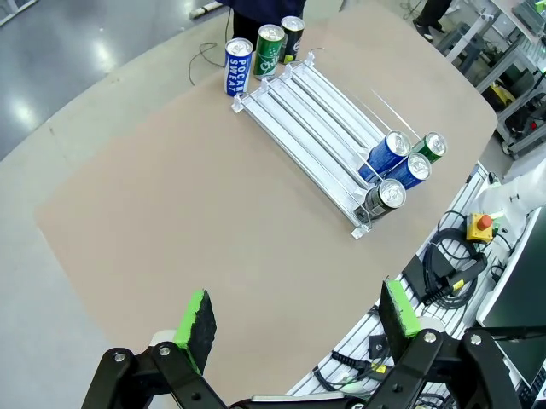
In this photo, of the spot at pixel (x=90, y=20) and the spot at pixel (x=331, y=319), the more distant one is the spot at pixel (x=90, y=20).
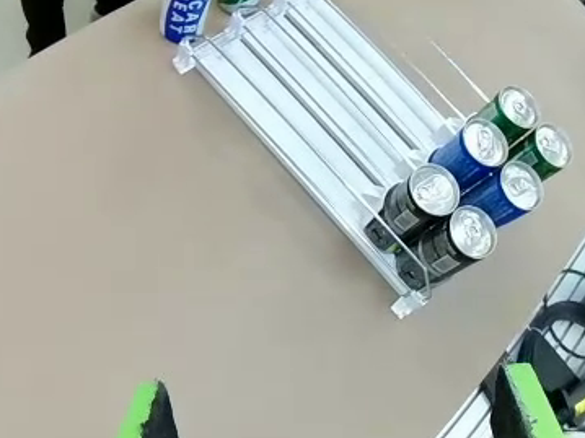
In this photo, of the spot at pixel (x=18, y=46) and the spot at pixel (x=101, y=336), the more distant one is the spot at pixel (x=18, y=46).
